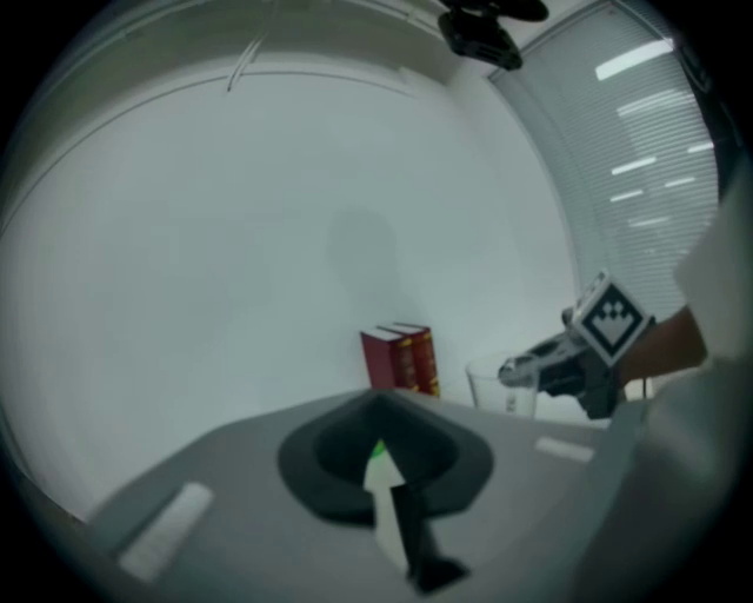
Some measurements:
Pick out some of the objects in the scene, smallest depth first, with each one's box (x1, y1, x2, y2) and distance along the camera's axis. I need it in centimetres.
- red book: [361, 329, 419, 391]; 31.3 cm
- red book: [380, 323, 440, 397]; 33.0 cm

